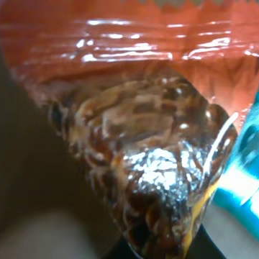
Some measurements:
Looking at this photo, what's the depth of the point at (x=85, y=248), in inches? 4.7 inches
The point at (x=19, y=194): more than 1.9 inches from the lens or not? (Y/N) Y
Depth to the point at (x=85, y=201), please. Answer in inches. 4.9 inches
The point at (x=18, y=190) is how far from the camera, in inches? 4.5 inches
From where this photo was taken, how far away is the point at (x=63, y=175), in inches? 4.8 inches
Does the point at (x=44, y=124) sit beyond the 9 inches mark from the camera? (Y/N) N
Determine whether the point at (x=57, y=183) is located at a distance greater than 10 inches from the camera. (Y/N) N
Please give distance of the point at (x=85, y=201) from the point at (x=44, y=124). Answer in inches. 1.7 inches
